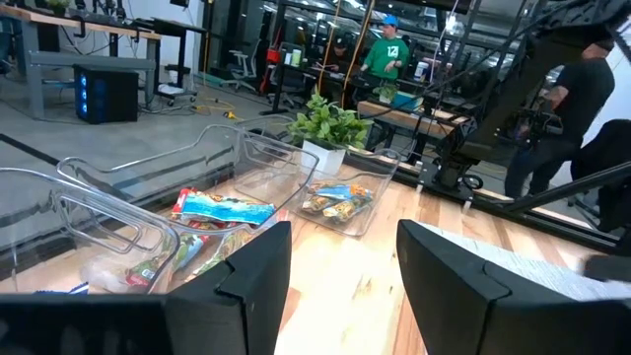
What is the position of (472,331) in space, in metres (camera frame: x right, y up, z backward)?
(0.031, -0.030, -0.064)

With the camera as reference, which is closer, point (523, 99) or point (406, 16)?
point (523, 99)

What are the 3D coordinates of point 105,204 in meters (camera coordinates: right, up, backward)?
(-0.153, -0.018, -0.229)

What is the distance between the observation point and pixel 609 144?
2.21m

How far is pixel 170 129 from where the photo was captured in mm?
3591

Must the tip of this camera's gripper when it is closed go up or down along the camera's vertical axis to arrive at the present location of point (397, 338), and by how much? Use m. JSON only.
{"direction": "down", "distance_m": 0.138}

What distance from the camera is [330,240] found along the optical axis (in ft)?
1.50

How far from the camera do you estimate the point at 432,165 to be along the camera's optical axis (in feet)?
2.74

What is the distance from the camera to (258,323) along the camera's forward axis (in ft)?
0.23

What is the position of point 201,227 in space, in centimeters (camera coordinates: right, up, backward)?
(-13.5, -5.4, -37.0)

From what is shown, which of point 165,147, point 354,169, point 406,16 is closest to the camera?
point 354,169

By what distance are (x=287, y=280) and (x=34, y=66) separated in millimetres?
3990

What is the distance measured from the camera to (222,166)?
55.2 cm

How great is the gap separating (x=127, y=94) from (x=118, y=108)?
185mm

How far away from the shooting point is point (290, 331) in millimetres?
293

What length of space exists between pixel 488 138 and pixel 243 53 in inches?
198.75

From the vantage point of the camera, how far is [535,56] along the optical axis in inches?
20.21

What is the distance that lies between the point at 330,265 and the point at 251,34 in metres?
5.22

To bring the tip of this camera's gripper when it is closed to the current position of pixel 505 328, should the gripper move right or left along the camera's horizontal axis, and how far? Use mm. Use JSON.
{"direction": "right", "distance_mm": 22}

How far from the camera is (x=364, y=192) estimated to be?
0.56 m

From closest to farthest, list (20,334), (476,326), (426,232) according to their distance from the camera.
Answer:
(20,334) → (476,326) → (426,232)

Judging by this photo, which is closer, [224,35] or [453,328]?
[453,328]

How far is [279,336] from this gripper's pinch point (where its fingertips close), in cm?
21.7

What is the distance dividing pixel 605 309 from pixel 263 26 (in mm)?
5434

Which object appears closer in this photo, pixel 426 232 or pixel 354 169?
pixel 426 232

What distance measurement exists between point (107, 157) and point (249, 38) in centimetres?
314.6

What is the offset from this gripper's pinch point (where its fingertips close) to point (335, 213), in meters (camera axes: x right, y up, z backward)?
(0.017, -0.032, -0.388)
